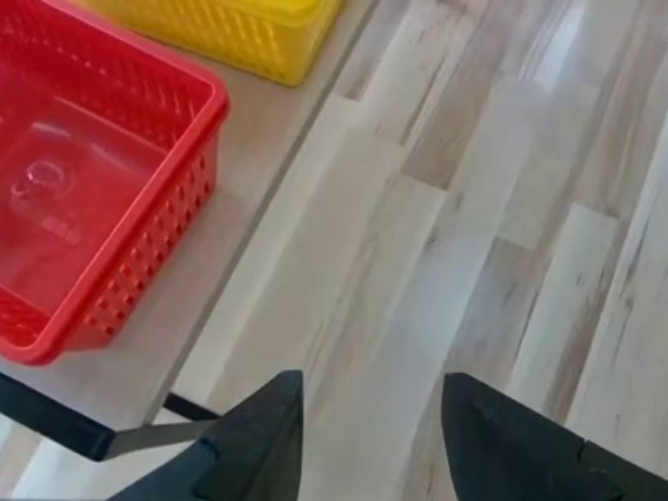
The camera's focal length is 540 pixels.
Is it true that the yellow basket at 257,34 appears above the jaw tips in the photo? yes
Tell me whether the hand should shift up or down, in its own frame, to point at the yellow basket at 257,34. up
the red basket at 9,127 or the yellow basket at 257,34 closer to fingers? yellow basket
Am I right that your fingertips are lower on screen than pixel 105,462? no
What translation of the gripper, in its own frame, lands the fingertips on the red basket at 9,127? 0.162 m left, 0.048 m up, 0.165 m forward
